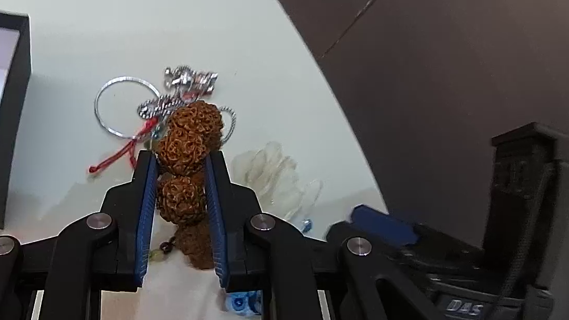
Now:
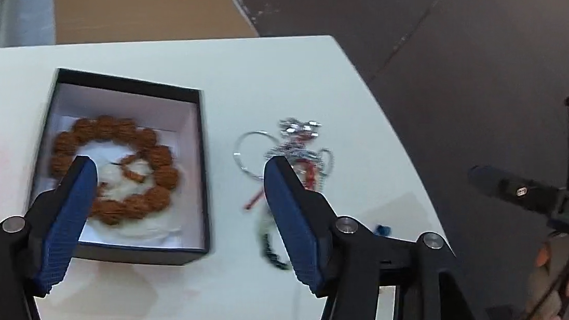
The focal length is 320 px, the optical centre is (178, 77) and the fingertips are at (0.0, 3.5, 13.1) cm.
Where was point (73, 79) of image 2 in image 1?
out of view
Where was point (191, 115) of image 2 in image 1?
[15, 45]
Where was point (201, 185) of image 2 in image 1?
out of view
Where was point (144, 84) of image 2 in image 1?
out of view
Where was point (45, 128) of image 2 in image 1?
out of view
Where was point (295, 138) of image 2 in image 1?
[182, 92]
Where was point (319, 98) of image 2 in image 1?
[246, 56]
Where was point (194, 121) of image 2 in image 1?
[14, 52]
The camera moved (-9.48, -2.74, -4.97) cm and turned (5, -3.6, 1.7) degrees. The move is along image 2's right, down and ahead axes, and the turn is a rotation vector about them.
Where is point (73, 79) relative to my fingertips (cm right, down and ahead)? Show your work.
Match in image 1: out of view, so can't triangulate
Depth ≈ 21.5 cm
Right of the camera ≈ -7.3 cm
Down from the camera ≈ 0.2 cm
Offset = (right, down, depth) - fingertips = (-7.3, 0.2, 21.5) - (0.0, 3.5, 13.1) = (-7.3, -3.3, 8.4) cm
Between the fingers? no
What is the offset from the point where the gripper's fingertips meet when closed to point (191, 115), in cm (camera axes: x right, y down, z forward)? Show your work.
Match in image 1: (15, 45)
Lens distortion: too large to triangulate
Depth ≈ 23.1 cm
Right of the camera = (x - centre x) · depth / focal length = (191 - 178) · 23.1 / 320 = 0.9 cm
Down from the camera = (y - centre y) · depth / focal length = (115 - 77) · 23.1 / 320 = 2.7 cm
Offset = (right, down, depth) - fingertips = (0.9, 2.7, 23.1) - (0.0, 3.5, 13.1) = (0.9, -0.8, 10.0) cm
Between the fingers? no
